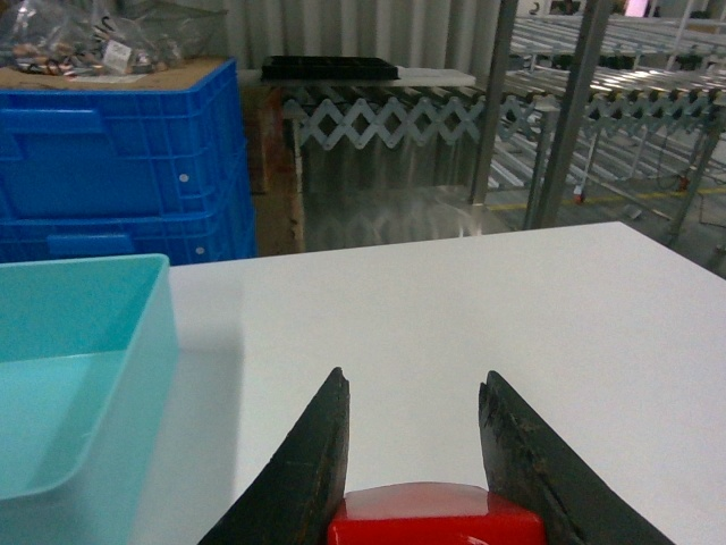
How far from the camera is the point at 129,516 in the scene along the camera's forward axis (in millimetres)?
293

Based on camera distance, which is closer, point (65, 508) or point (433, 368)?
point (65, 508)

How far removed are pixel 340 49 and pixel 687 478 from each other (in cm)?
199.0

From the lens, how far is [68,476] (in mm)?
210

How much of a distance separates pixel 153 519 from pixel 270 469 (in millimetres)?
293

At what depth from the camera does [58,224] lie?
58.6 cm

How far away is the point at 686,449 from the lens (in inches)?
14.50

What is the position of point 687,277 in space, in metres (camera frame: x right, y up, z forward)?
(0.431, 0.012, 0.608)

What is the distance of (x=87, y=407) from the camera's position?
1.244 ft

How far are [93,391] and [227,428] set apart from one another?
0.128m

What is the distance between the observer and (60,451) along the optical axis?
34.1 cm

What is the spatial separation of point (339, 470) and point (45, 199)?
653 millimetres

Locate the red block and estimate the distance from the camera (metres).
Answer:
[437,518], 0.065 metres

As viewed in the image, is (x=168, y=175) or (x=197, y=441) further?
(x=168, y=175)

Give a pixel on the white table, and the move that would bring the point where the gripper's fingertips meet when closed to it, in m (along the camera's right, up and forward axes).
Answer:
(454, 308), offset (0.092, -0.003, 0.432)

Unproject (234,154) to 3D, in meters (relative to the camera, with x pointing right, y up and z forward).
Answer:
(-0.233, 0.229, 0.794)

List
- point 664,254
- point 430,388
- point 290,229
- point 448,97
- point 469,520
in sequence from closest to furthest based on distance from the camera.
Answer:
point 469,520 < point 430,388 < point 664,254 < point 290,229 < point 448,97

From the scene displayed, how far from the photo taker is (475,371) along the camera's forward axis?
442 millimetres

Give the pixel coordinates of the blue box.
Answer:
(81,385)

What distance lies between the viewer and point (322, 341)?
18.55 inches
